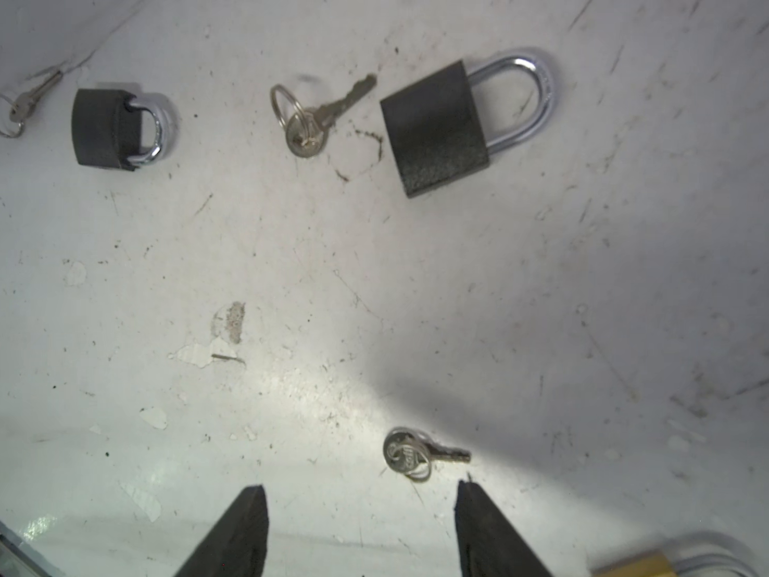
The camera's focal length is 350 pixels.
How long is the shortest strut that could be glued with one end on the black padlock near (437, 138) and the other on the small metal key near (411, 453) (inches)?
3.2

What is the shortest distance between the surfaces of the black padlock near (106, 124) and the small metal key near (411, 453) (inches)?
6.0

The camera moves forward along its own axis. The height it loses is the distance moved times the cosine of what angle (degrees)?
15

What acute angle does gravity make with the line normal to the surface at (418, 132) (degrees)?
4

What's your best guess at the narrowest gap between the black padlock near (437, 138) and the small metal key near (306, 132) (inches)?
0.6

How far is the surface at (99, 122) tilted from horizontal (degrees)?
4

